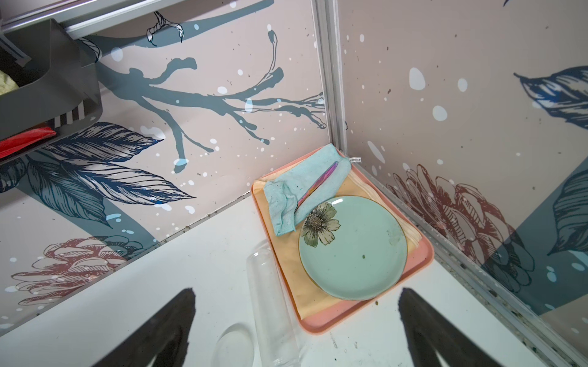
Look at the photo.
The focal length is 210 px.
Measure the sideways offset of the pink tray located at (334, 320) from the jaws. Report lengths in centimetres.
Right by 6.2 cm.
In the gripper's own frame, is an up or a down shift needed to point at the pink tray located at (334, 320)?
Down.
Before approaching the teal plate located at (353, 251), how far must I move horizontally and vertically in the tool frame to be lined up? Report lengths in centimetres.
Right by 10.9 cm, down by 19.9 cm.
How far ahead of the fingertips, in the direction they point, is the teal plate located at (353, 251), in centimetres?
23.4 cm.
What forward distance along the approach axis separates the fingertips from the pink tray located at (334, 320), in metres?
0.144 m.
